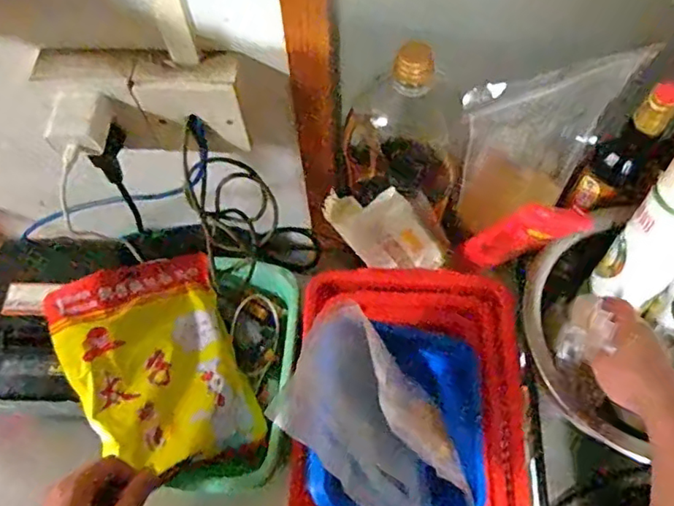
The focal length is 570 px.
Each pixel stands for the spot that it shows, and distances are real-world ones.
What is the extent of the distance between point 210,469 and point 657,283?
507 mm

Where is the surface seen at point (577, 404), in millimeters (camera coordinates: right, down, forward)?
(249, 156, 591)

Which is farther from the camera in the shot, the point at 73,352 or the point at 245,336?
the point at 245,336

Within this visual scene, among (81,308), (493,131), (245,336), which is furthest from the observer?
(245,336)

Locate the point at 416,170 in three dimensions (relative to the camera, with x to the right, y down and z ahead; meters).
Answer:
(0.078, -0.080, 0.559)

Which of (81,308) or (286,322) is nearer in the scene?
(81,308)

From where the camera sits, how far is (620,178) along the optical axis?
64.1 cm

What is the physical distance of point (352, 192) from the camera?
0.579m

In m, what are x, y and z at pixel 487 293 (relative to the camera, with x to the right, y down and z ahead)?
(0.168, 0.045, 0.638)

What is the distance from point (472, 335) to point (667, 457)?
239 millimetres

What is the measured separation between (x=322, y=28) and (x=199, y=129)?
0.136 m

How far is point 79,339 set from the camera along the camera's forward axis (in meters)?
0.584

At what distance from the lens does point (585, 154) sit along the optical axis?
65.1 centimetres

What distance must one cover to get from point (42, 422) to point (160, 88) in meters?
0.471

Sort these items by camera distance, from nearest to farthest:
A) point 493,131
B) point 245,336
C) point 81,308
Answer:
point 493,131 → point 81,308 → point 245,336

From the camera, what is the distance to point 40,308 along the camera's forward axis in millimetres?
601

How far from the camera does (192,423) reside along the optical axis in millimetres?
585

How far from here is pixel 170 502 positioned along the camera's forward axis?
0.717m

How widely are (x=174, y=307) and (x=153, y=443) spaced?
0.484 ft

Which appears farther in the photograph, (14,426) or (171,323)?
(14,426)

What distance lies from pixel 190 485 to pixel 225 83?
387 millimetres

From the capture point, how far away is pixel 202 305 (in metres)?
0.657

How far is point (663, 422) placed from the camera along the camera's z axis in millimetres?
438
